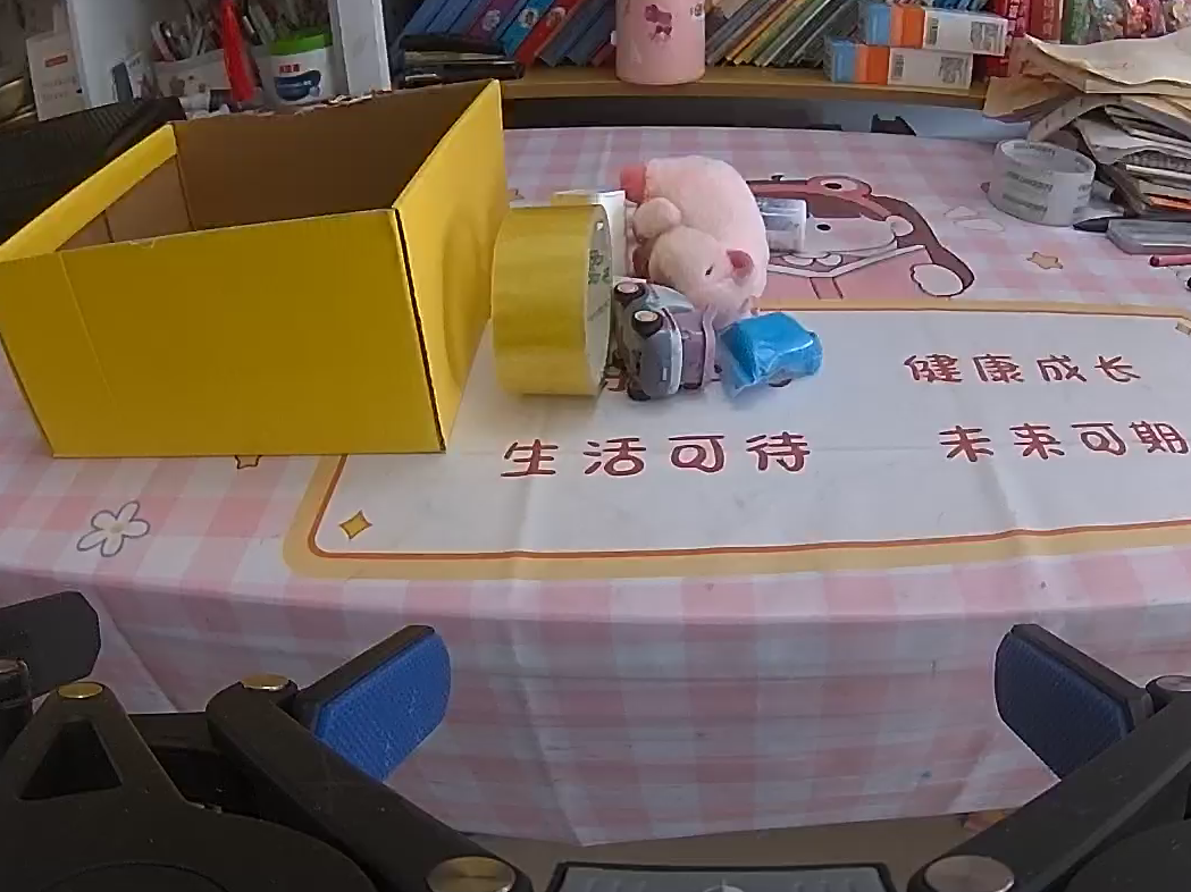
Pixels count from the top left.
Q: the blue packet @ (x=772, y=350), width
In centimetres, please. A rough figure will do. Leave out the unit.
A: 5
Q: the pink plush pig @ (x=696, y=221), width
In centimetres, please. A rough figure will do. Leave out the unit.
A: 6
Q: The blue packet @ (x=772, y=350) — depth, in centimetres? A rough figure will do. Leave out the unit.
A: 40
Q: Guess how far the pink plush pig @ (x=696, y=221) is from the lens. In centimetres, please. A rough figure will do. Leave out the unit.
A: 44
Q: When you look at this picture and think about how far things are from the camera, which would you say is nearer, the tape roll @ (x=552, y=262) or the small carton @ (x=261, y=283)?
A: small carton
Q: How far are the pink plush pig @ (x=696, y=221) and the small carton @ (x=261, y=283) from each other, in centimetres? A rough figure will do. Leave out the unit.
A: 22
